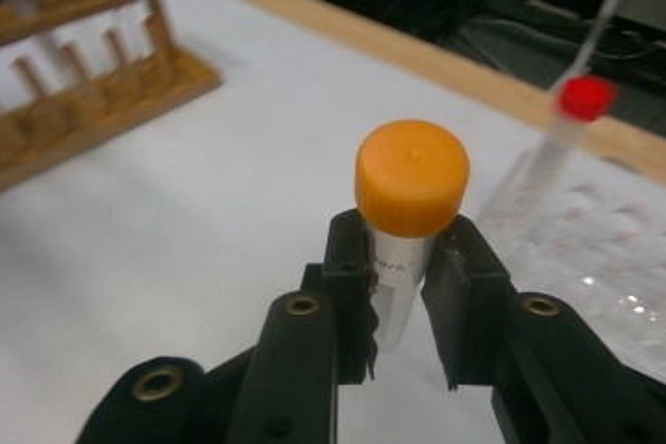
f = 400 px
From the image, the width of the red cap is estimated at 2.0 cm.
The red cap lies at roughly 17.3 cm from the camera.
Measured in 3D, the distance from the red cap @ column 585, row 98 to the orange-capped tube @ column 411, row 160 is 15.0 cm.
